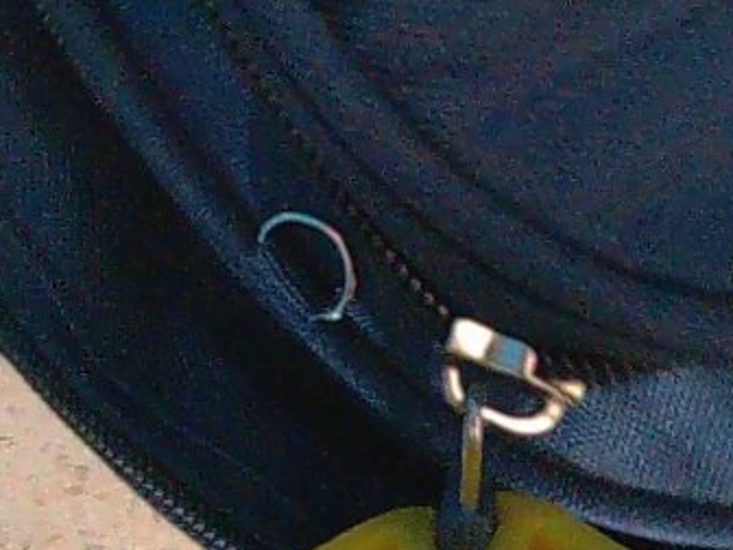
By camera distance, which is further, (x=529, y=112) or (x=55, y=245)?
(x=55, y=245)

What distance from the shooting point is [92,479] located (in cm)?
17.0

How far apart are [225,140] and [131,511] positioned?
0.095m

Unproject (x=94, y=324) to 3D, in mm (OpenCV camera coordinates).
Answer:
(-36, 7, 119)

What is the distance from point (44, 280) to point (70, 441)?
0.063 metres

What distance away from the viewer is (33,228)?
118 millimetres

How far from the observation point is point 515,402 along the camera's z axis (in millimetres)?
101

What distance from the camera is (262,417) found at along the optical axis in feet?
0.400

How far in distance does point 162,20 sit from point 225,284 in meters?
0.035

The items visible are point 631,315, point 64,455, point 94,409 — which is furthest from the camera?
point 64,455

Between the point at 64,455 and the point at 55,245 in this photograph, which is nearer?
the point at 55,245

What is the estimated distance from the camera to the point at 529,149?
95 mm

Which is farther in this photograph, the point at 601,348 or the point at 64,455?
the point at 64,455

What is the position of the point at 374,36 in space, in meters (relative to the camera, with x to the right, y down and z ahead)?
(0.001, -0.027, 0.095)

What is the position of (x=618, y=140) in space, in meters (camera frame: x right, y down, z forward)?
(0.029, -0.015, 0.094)

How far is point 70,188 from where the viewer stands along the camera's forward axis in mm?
118

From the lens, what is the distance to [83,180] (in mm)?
118

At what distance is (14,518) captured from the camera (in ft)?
0.557

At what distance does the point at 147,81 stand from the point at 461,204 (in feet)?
0.137

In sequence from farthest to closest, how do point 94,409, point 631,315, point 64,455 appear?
point 64,455, point 94,409, point 631,315

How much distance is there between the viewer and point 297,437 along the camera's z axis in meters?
0.122

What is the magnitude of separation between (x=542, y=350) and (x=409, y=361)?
0.053ft
